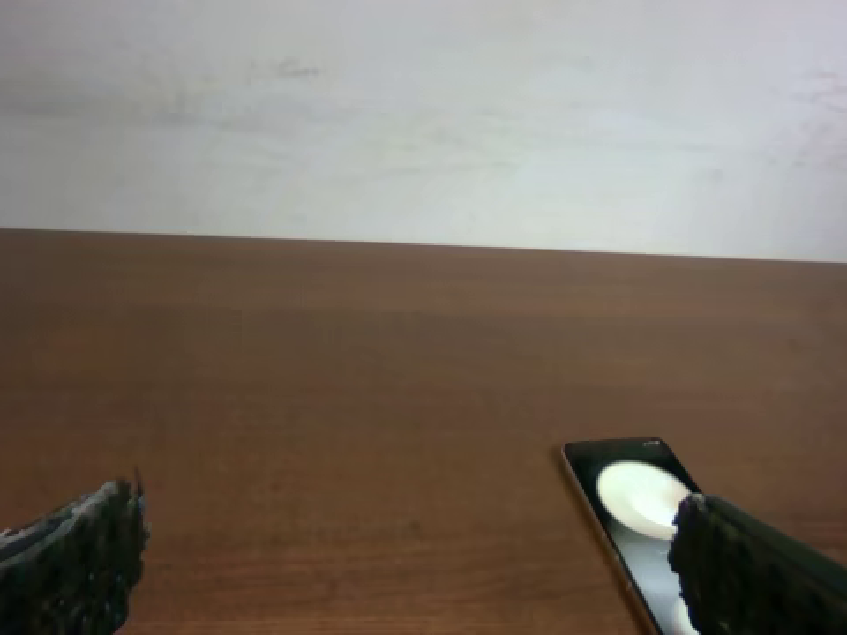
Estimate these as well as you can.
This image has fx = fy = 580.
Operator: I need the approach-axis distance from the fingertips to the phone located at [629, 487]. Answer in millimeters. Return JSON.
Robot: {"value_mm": 185}
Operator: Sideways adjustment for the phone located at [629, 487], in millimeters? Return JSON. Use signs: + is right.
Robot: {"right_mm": 121}
